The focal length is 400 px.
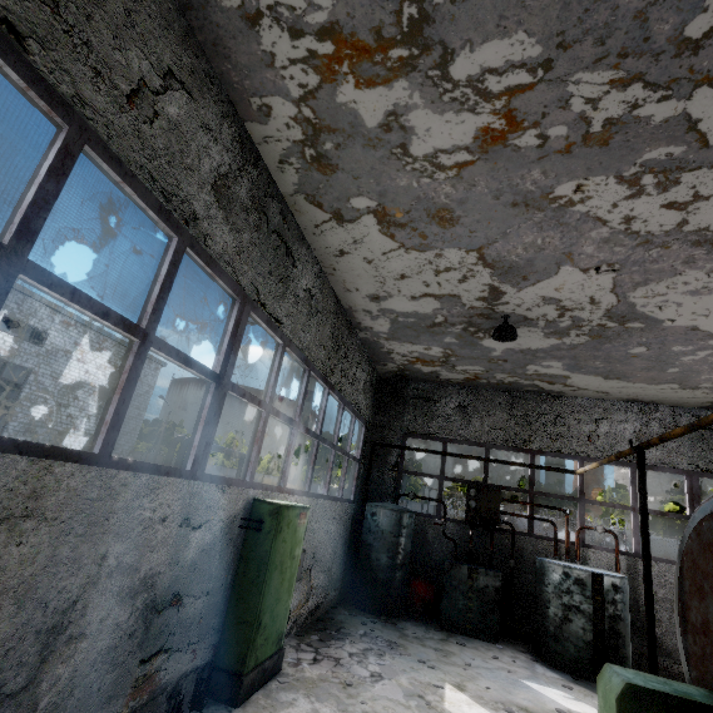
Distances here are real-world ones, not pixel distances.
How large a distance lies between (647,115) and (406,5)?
2675 millimetres

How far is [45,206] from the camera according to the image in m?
2.86

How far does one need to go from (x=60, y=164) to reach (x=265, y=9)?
2.45 m

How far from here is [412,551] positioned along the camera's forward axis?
12.0 metres

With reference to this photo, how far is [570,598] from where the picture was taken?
9.25 meters

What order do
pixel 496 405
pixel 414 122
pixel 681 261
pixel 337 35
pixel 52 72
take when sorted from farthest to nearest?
pixel 496 405 > pixel 681 261 > pixel 414 122 > pixel 337 35 > pixel 52 72

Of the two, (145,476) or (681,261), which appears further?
(681,261)

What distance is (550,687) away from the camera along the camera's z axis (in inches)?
308

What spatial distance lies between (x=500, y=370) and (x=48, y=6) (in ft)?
36.7

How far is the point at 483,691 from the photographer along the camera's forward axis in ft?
23.1

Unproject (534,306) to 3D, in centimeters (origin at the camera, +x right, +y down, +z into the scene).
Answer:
(351, -99, 802)

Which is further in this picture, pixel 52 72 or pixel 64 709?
pixel 64 709

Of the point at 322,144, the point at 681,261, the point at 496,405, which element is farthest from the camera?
the point at 496,405

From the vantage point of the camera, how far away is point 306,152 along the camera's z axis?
17.5 feet

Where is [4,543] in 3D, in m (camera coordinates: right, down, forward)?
(-2.43, 1.29, 2.71)

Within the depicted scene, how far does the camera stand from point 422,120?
4636mm

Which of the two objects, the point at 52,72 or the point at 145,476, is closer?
the point at 52,72

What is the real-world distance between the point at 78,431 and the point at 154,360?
8.36 m

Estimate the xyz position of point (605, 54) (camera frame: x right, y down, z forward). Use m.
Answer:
(2.27, -2.75, 3.73)

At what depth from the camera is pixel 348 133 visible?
495 centimetres

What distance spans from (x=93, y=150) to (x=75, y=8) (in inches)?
37.5

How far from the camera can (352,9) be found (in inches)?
146

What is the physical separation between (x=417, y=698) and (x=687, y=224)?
7.94 meters
